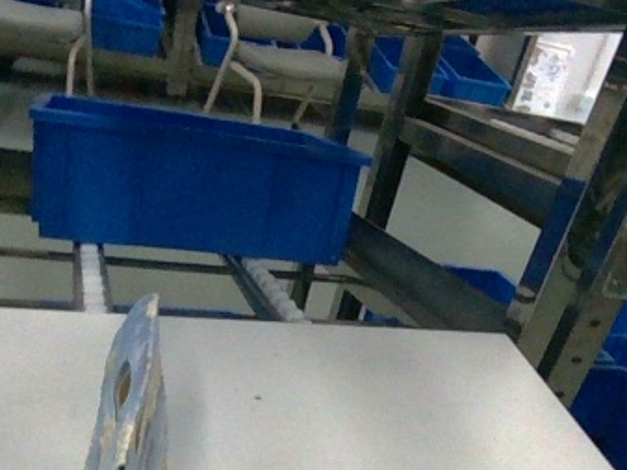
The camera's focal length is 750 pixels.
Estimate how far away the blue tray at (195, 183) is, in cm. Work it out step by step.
Real size: about 44.3 cm
Endpoints: (34, 163), (349, 204)
Size in the image = sqrt((349 - 34)^2 + (204 - 163)^2) = 318 px
Distance from the camera = focal length * real size / size in the image = 750 * 44.3 / 318 = 104.5 cm
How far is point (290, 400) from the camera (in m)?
0.586
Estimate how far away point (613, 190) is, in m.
0.686
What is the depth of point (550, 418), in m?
0.649
